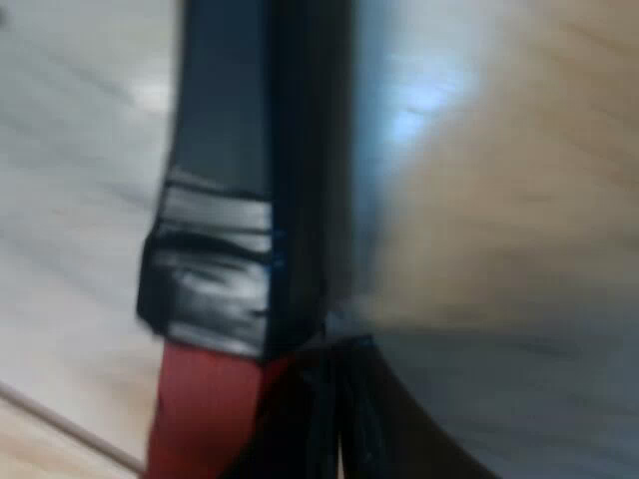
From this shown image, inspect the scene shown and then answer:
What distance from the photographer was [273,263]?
0.280 feet

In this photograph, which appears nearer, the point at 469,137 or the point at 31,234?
the point at 469,137

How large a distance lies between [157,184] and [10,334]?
2.19 inches

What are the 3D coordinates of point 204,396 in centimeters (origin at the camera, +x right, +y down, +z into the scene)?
(-1.9, 2.2, 9.4)

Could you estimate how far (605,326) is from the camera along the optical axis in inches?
4.02

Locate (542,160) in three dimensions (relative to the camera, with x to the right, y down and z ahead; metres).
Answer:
(0.034, -0.014, 0.098)

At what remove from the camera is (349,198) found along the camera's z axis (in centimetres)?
10.7

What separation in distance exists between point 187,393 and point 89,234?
4.9 centimetres

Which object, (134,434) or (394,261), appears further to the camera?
(134,434)

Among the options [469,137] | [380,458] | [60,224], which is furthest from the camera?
[60,224]

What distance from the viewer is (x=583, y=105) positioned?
9.4 cm

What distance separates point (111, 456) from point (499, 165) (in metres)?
0.108

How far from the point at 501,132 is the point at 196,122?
0.048 meters

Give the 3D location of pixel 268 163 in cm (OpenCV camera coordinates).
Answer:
(-0.8, -1.2, 8.2)

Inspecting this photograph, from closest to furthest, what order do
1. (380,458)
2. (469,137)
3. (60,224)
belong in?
(380,458) < (469,137) < (60,224)

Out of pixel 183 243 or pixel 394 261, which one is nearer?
pixel 183 243

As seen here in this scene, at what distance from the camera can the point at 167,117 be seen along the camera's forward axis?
0.114 metres

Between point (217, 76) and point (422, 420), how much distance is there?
0.053m

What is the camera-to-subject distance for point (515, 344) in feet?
0.352

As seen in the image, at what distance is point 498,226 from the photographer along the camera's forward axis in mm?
102

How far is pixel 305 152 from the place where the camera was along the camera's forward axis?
0.087 metres

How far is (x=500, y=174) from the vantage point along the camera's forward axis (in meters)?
0.100

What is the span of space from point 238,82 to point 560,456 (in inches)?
3.36
